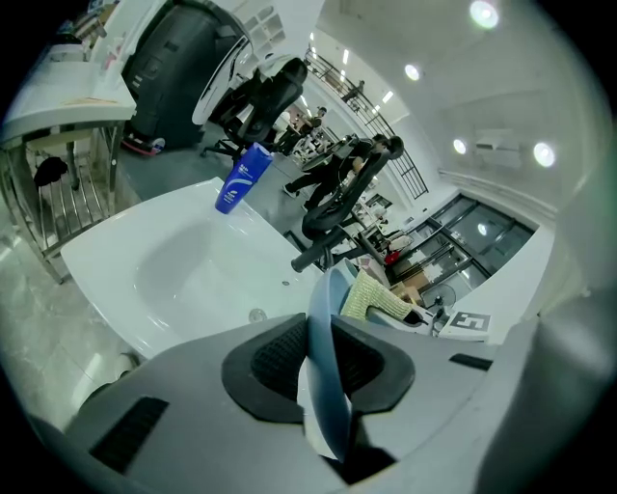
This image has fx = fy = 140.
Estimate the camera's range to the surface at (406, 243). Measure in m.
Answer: 4.416
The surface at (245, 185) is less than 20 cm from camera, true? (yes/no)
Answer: No.
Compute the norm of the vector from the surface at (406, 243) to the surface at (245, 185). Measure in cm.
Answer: 529.4
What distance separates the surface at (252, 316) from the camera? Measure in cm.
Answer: 25.2
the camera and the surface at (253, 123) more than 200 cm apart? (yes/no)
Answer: No.
